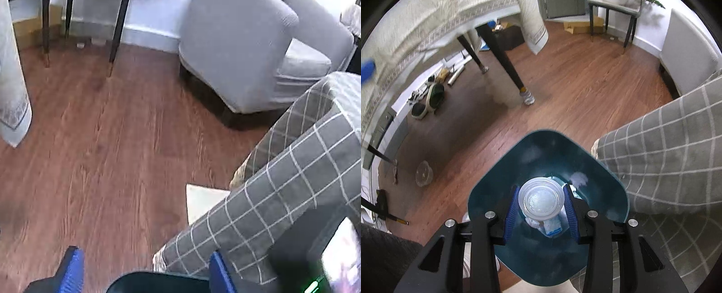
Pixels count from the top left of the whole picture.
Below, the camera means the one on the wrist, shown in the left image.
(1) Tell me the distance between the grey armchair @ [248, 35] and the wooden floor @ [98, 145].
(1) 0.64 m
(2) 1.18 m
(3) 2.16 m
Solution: (1)
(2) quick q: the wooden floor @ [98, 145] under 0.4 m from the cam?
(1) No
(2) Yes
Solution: (1)
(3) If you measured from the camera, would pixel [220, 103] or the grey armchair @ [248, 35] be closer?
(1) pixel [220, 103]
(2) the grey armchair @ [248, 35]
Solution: (2)
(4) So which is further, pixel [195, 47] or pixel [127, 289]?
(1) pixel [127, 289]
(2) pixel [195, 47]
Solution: (2)
